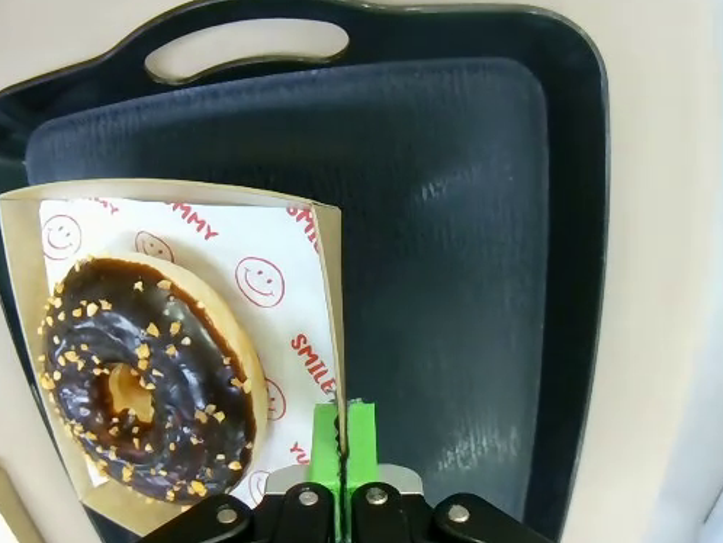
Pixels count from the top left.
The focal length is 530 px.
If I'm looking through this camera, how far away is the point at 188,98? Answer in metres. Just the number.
0.213

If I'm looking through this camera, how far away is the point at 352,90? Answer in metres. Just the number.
0.213

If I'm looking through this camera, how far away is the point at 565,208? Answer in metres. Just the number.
0.220

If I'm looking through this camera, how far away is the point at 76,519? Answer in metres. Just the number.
0.313

